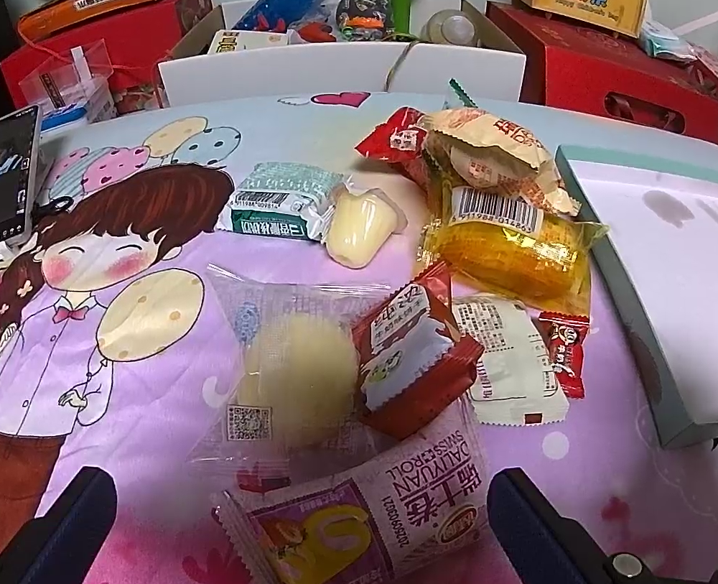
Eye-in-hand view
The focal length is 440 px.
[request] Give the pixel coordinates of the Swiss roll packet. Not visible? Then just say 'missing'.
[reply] <358, 527>
